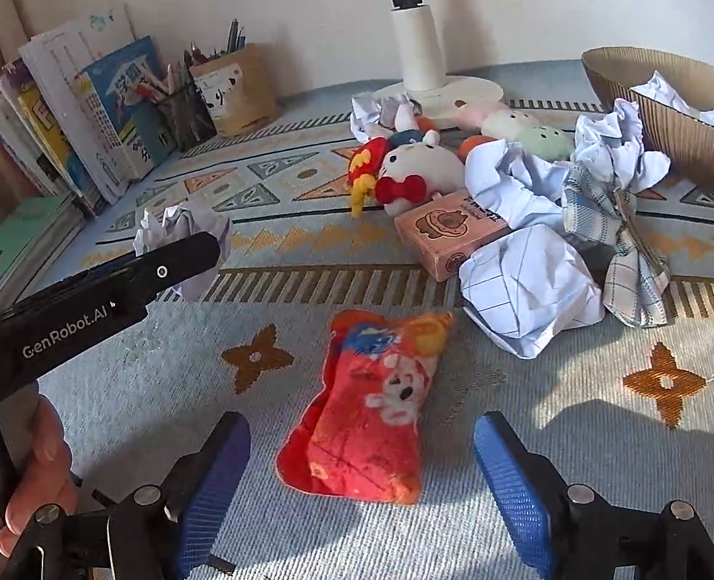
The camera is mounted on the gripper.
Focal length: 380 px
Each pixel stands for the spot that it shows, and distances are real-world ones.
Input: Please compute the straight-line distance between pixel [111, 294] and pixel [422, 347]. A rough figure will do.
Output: 12 centimeters.
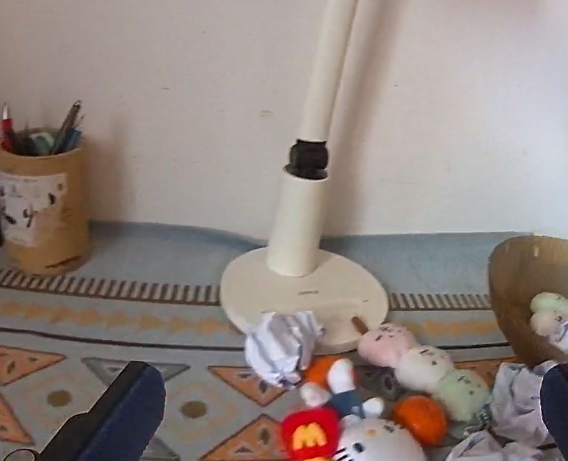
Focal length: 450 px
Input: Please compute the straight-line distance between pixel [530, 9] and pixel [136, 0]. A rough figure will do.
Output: 42 centimeters.
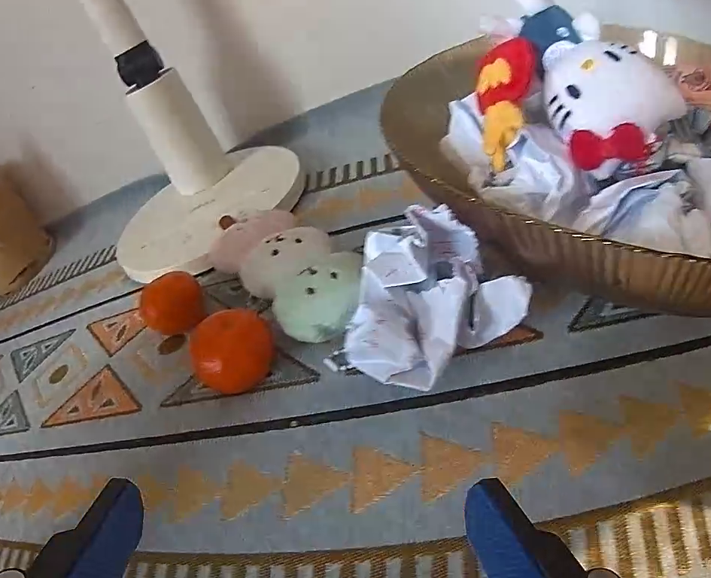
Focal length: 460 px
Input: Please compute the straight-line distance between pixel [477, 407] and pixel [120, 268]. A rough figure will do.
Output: 30 centimeters.
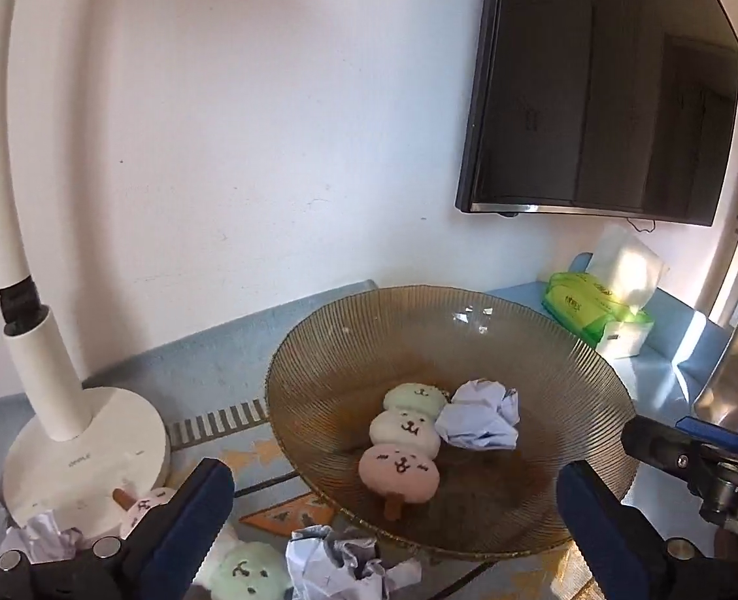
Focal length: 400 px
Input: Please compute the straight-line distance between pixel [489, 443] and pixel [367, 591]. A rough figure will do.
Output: 14 centimeters.
